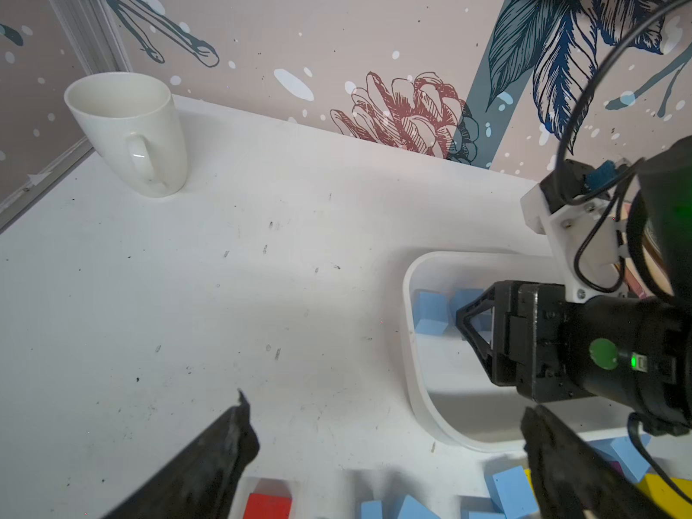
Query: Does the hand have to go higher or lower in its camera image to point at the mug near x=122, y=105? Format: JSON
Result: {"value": "up"}
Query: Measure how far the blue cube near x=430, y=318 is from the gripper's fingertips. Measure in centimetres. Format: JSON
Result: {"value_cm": 20.0}
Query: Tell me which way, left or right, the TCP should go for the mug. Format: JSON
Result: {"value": "left"}
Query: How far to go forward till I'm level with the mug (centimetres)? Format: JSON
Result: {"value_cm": 27.7}
